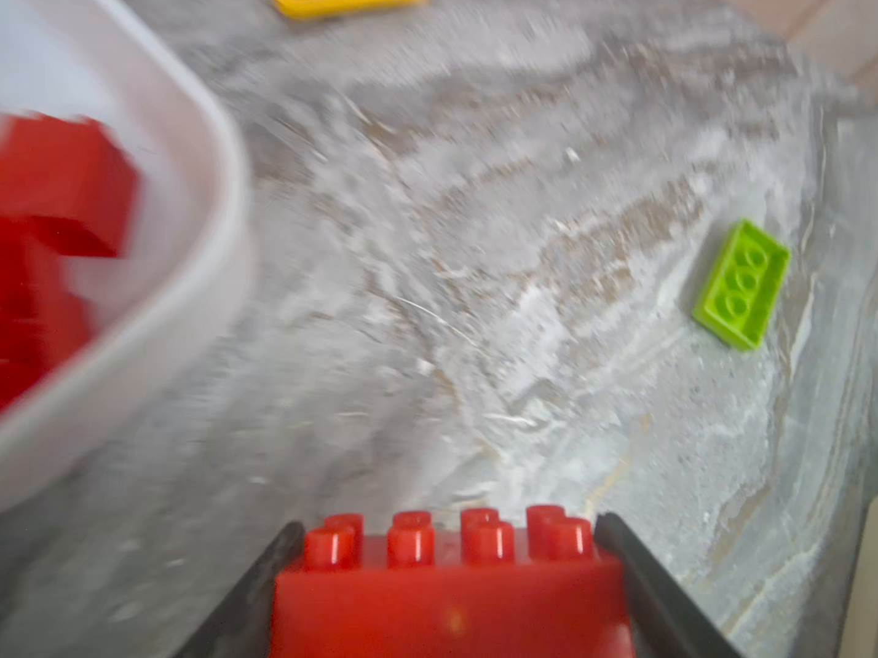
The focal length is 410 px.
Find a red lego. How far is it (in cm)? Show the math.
Location: (414, 595)
Opposite edges: (275, 584), (621, 584)
Size in the image = 621 - 275 = 346 px
Real size ≈ 6.2 cm
Depth = focal length · real size / size in the image = 410 · 6.2 / 346 = 7.3 cm
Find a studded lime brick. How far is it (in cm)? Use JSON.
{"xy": [738, 298], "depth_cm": 21.1}
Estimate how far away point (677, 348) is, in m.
0.209
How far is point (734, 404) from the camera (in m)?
0.205
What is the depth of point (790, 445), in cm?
20.4
